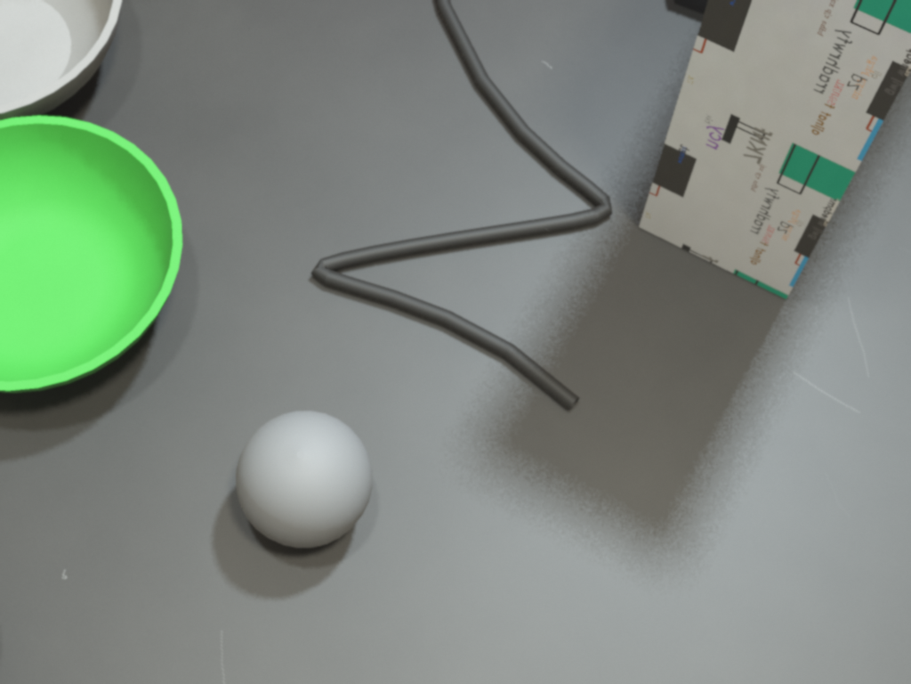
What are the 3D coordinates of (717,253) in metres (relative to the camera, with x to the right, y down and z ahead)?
(0.093, -0.031, 0.497)

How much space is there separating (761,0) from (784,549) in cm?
18.0

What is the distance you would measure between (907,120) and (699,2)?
9.2 centimetres

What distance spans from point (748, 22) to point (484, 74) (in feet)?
0.51

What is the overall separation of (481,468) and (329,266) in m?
0.09

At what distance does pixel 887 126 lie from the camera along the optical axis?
0.53 meters

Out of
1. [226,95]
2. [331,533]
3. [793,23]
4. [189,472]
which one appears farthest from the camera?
[226,95]

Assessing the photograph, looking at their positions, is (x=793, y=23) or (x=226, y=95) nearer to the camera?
(x=793, y=23)

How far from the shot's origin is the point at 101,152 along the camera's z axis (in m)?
0.49

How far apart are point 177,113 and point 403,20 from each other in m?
0.10

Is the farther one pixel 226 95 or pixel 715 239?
pixel 226 95

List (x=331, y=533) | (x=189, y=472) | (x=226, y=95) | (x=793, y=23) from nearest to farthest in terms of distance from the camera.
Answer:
(x=793, y=23) → (x=331, y=533) → (x=189, y=472) → (x=226, y=95)

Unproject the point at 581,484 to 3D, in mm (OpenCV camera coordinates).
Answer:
(42, 47, 467)

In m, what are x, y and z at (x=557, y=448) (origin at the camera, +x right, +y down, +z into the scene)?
(0.034, 0.036, 0.472)

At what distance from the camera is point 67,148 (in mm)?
489

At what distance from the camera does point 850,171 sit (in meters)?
0.42

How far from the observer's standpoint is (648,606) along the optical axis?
0.45 meters

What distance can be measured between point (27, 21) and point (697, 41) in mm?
267

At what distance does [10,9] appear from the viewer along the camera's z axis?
0.54 metres

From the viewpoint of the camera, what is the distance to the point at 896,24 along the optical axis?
36.6 cm

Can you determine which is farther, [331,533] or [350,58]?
[350,58]

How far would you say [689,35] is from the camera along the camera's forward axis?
0.55m

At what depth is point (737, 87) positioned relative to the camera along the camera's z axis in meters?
0.42
